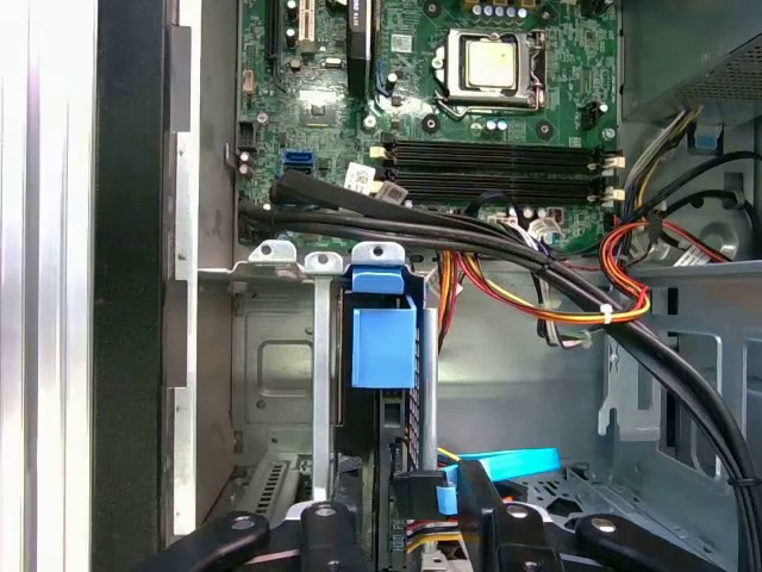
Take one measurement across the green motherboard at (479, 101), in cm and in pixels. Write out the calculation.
Physical size ~ 24.4 cm
Endpoints: (239, 101), (614, 101)
Size in the image = 614 - 239 = 375 px
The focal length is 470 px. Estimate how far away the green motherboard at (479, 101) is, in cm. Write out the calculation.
Depth = focal length * physical size / size in the image = 470 * 24.4 / 375 = 30.6 cm
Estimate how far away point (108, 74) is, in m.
0.131
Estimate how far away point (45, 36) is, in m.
0.295
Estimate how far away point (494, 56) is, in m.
0.298
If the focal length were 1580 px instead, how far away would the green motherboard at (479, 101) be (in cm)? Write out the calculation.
Depth = focal length * physical size / size in the image = 1580 * 24.4 / 375 = 102.8 cm
